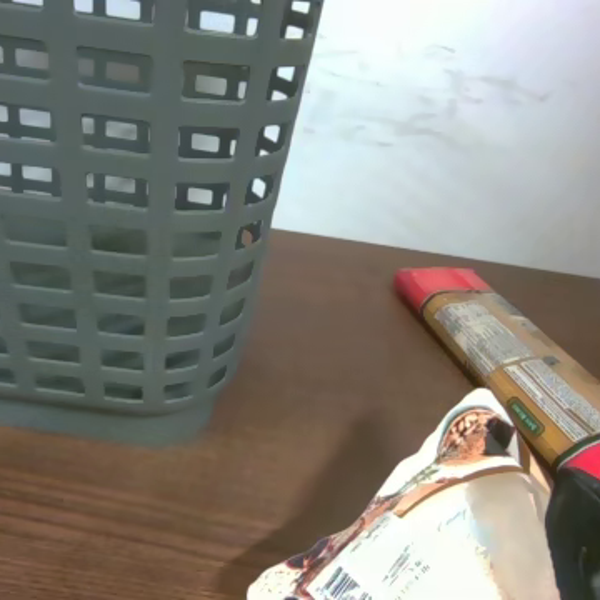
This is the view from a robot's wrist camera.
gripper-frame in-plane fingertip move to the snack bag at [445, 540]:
Right 7 cm; down 11 cm.
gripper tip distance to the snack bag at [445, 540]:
15 cm.
